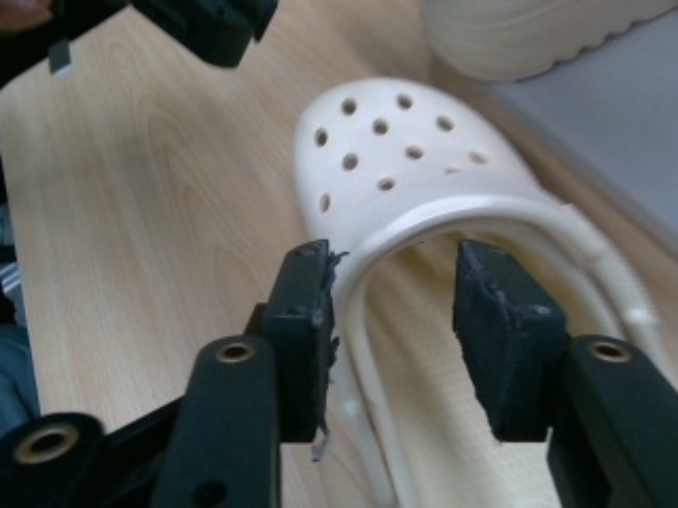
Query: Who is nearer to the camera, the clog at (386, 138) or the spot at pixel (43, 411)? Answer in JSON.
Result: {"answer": "clog at (386, 138)"}
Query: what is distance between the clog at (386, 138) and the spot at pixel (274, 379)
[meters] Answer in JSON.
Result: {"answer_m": 0.144}
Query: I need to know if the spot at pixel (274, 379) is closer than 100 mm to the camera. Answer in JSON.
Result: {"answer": true}
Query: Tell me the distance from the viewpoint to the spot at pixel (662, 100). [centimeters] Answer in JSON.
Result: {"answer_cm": 21.9}
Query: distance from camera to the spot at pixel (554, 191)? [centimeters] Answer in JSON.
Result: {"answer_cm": 22.4}
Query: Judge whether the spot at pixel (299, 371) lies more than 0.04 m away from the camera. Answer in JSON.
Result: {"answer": true}
